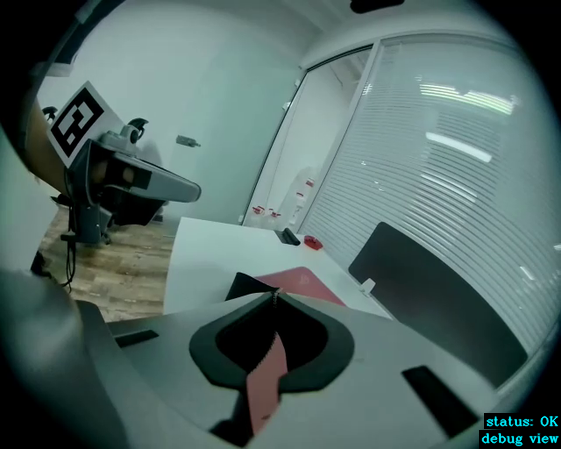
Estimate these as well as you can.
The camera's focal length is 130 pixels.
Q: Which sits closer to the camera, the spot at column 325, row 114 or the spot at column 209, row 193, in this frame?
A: The spot at column 209, row 193
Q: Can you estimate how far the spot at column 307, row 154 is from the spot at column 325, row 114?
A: 0.71 m
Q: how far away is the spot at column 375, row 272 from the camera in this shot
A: 0.41 m
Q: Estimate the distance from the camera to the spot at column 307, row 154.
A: 1.86 m
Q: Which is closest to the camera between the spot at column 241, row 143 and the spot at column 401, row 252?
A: The spot at column 401, row 252
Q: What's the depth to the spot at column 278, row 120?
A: 1.25 m
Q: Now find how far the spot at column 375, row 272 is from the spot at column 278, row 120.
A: 1.64 m
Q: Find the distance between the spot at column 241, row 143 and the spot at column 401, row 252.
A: 1.53 m
